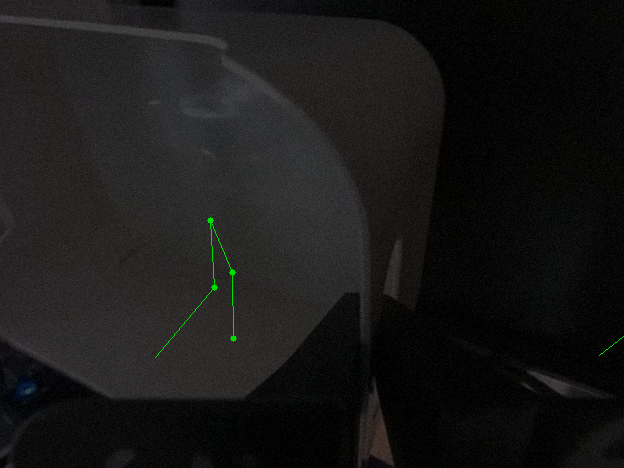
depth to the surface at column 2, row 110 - 19.8 cm
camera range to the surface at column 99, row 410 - 3.6 cm
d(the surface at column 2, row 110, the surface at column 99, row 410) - 21.7 cm
